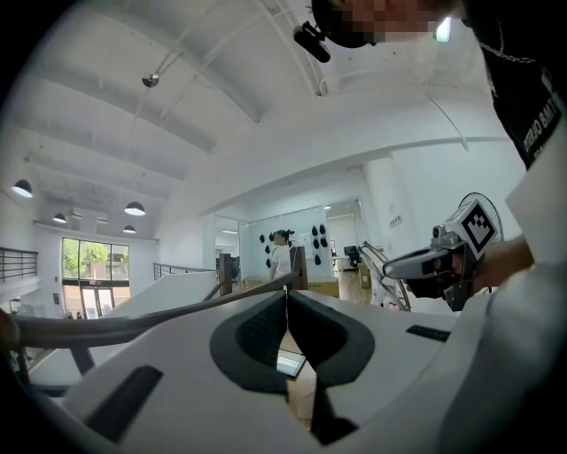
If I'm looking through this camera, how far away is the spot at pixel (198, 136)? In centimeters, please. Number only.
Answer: 224
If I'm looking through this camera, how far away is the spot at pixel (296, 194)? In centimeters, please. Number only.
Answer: 368
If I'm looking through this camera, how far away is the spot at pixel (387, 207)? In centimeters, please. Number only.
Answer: 173
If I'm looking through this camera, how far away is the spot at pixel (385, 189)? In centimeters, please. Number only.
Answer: 164
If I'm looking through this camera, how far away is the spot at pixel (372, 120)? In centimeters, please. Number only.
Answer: 115
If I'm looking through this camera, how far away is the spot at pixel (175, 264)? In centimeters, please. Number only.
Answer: 340
